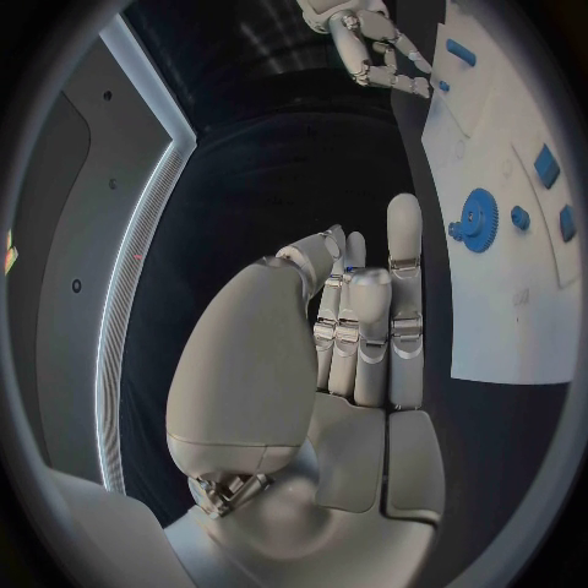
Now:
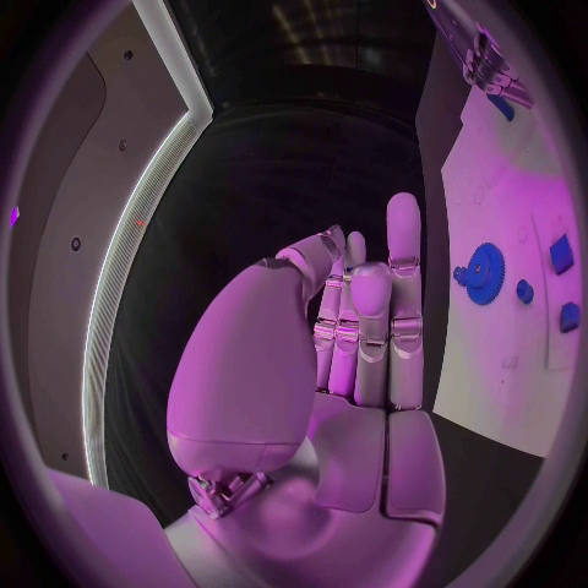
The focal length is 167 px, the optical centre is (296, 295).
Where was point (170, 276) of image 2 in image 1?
[172, 301]
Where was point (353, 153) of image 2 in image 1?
[336, 148]
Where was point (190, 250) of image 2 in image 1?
[189, 273]
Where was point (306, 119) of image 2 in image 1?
[287, 125]
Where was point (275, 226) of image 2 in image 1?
[268, 232]
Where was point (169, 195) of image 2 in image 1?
[163, 224]
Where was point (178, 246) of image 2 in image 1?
[177, 271]
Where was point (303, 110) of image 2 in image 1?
[282, 118]
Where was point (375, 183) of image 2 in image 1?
[361, 171]
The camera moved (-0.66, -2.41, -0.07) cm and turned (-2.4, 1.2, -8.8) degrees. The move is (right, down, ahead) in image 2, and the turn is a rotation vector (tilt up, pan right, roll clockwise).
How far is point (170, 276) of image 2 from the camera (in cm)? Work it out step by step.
In image 1: (172, 301)
Lens distortion: too large to triangulate
Estimated depth ≈ 71.4 cm
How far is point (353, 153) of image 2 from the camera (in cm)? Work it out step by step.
In image 1: (336, 148)
Lens distortion: too large to triangulate
Estimated depth ≈ 65.4 cm
